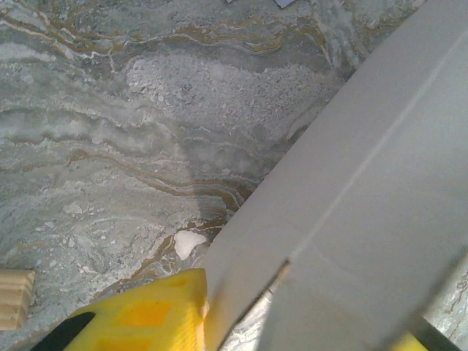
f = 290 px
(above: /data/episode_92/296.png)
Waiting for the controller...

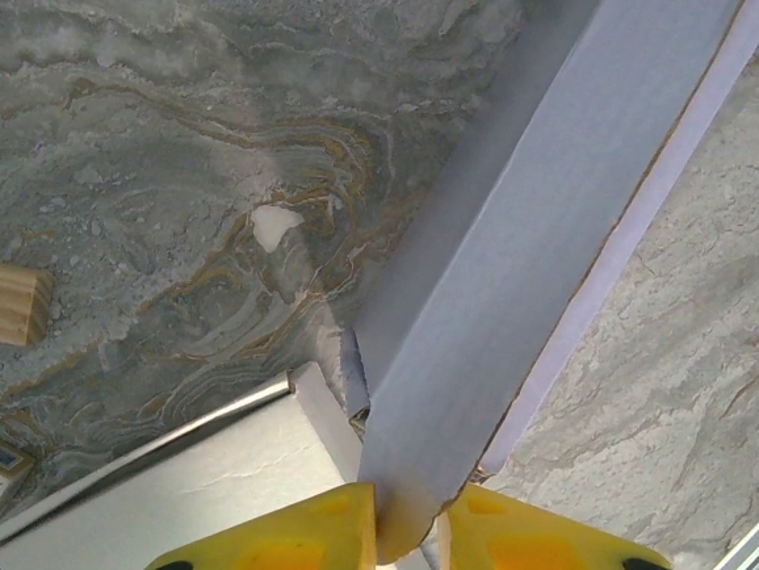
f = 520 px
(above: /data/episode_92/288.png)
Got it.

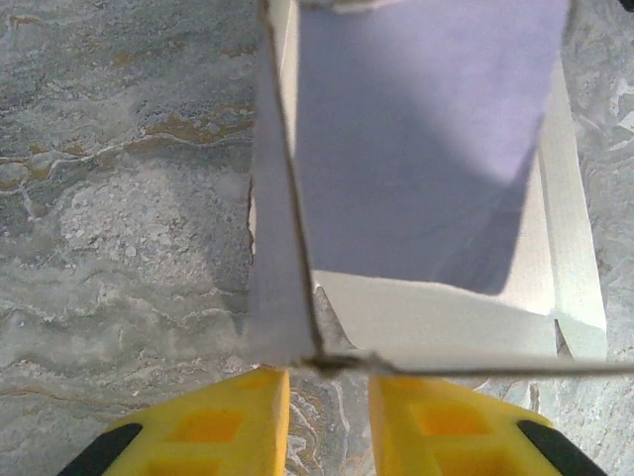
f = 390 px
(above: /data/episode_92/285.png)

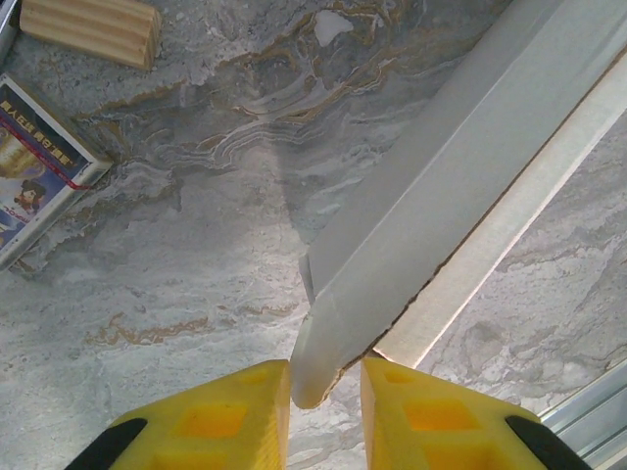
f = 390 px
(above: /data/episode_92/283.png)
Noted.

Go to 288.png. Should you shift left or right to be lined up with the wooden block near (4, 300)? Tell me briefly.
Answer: I'm going with left.
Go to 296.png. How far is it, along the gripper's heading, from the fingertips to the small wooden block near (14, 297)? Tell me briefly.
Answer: I'd say 4.1 cm.
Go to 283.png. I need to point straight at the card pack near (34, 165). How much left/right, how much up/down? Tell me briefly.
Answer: The offset is 14.6 cm left and 2.1 cm up.
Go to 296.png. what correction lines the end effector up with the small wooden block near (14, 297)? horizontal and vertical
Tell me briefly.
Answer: 12.4 cm left and 5.6 cm down.
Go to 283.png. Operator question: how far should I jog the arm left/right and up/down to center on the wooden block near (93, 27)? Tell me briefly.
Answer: Needs 11.5 cm left and 8.4 cm up to point at the wooden block near (93, 27).
